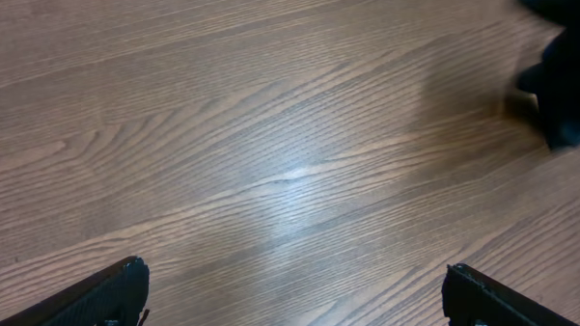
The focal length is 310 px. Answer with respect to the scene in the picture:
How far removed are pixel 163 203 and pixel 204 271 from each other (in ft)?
0.304

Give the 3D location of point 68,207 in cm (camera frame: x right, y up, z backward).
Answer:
(-25.2, -5.1, -36.0)

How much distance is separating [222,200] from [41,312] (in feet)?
1.046

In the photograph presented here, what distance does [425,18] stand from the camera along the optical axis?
0.463 meters

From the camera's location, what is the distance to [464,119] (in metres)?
0.434

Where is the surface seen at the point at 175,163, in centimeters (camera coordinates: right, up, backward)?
(-13.8, -0.1, -38.2)

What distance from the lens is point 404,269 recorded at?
38.2 centimetres

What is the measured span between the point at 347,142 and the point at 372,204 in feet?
0.283

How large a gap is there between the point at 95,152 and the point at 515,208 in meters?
0.543

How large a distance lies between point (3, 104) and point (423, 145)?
52.3 centimetres

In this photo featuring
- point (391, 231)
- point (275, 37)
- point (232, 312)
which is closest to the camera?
point (232, 312)

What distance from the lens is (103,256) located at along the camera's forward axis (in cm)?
35.2

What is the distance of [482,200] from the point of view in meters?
0.411

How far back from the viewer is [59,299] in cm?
6.6

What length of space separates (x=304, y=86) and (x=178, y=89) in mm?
163

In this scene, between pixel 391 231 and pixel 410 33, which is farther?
pixel 410 33

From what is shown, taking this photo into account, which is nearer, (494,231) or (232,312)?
(232,312)

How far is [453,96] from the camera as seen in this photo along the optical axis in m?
0.440

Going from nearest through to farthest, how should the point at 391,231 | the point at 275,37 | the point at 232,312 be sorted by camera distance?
the point at 232,312 < the point at 391,231 < the point at 275,37

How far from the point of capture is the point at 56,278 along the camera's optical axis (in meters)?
0.343

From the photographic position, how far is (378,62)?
0.439 metres

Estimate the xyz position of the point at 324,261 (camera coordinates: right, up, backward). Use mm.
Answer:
(42, -119, -375)

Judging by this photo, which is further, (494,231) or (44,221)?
(494,231)
